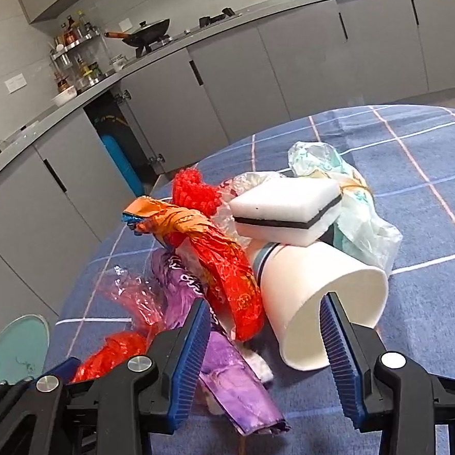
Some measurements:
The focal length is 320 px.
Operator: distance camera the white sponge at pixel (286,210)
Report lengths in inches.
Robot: about 7.5 inches
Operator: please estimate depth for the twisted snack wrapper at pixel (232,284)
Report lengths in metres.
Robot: about 0.181 metres
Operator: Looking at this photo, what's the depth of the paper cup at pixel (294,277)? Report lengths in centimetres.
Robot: about 16.9 centimetres
